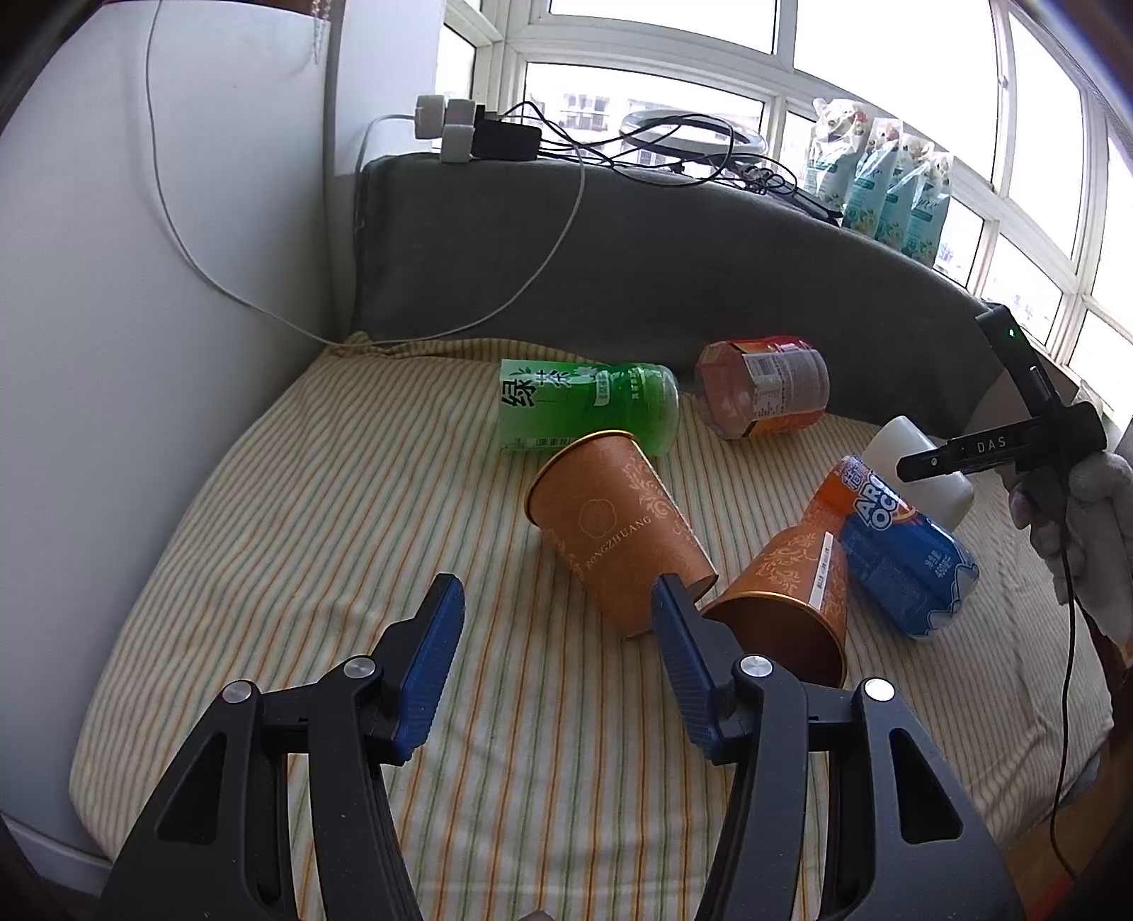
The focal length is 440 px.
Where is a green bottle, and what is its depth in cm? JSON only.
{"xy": [552, 404], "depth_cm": 27.0}
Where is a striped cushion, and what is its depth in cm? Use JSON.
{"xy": [560, 791], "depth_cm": 14.0}
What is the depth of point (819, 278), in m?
0.356
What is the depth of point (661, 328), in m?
0.406
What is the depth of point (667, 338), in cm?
41.0
